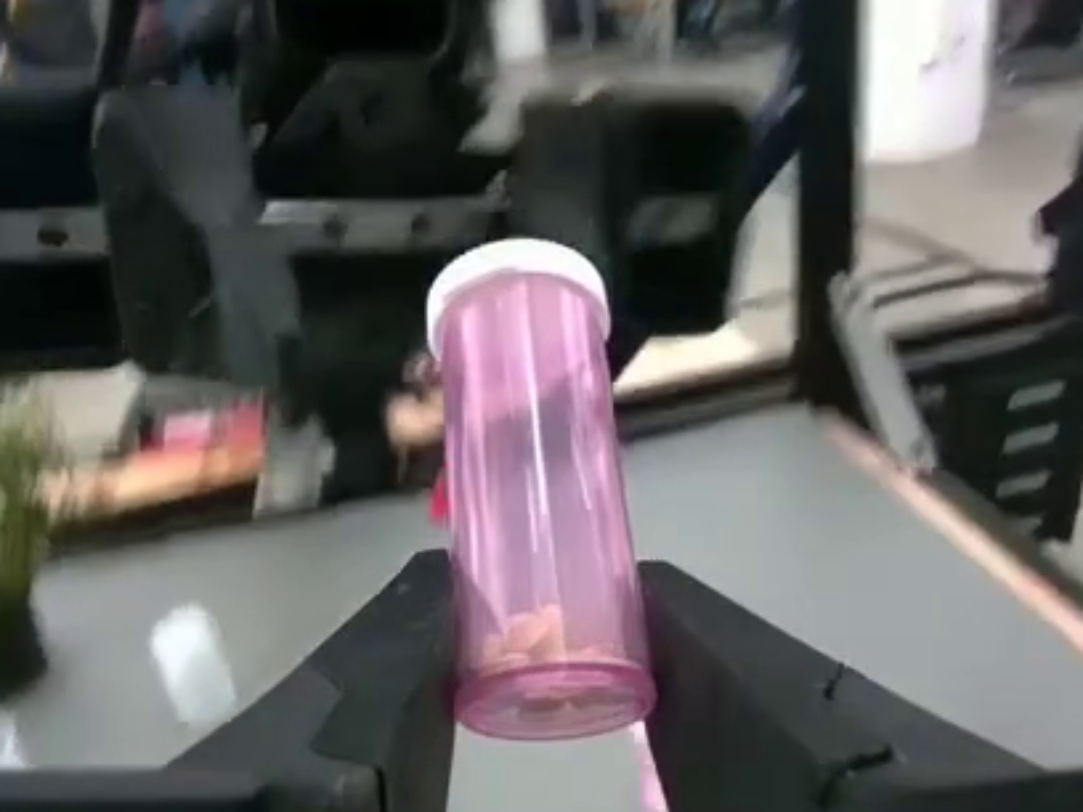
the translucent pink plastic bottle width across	22 mm
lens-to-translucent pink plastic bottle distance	100 mm
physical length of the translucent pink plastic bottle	66 mm
